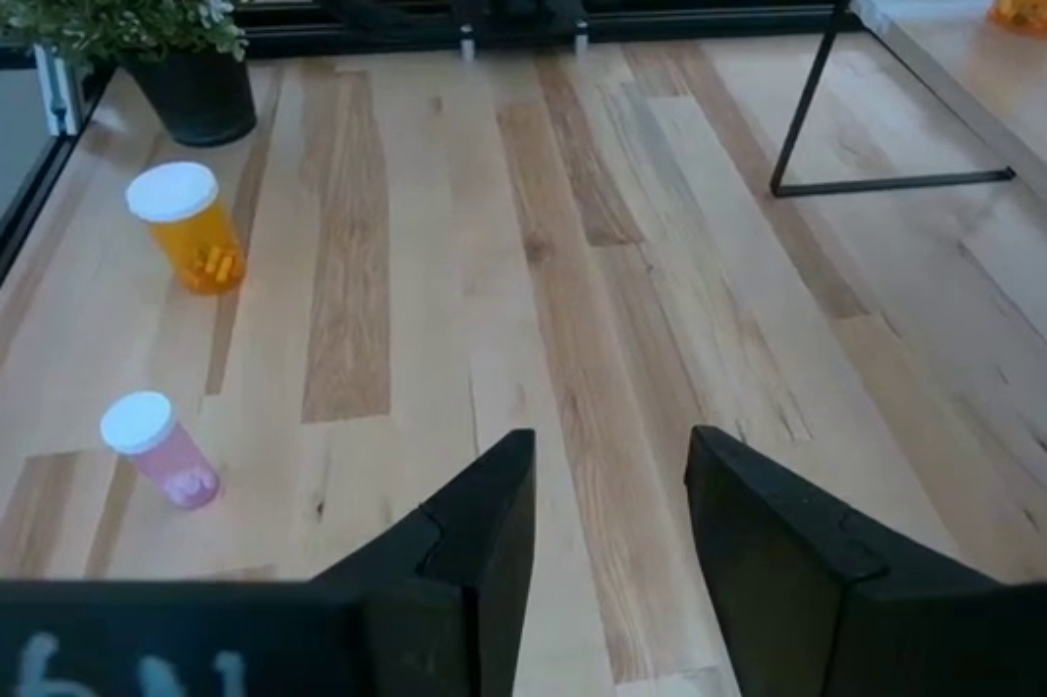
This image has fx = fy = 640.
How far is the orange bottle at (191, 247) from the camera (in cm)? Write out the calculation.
Actual size: about 7.6 cm
Opposite edges: (161, 165), (209, 293)
Size in pixels = sqrt((209 - 161)^2 + (293 - 165)^2) = 137 px
Depth = focal length * actual size / size in pixels = 640 * 7.6 / 137 = 35.5 cm
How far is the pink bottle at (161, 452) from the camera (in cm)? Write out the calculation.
Actual size: about 2.4 cm
Opposite edges: (142, 471), (184, 430)
Size in pixels = sqrt((184 - 142)^2 + (471 - 430)^2) = 59 px
Depth = focal length * actual size / size in pixels = 640 * 2.4 / 59 = 26.0 cm
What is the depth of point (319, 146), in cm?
48.6
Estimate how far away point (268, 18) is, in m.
0.574
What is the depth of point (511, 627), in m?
0.084
